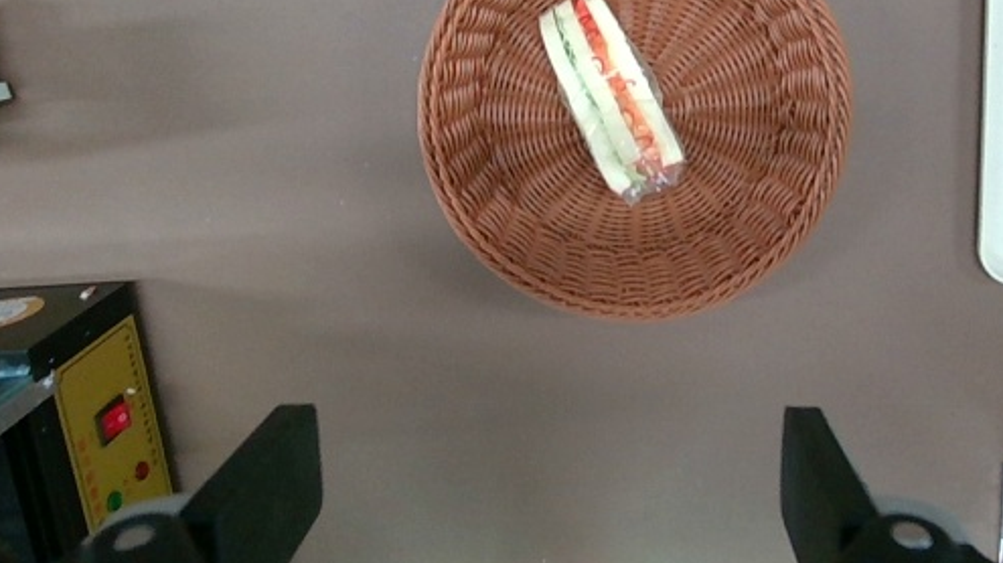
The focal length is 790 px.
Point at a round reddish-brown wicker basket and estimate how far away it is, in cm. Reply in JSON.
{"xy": [489, 197], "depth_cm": 57.0}
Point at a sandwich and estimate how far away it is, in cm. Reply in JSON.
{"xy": [612, 96], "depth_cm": 48.3}
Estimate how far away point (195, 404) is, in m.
0.637
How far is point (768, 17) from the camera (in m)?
0.547
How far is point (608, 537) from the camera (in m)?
0.676
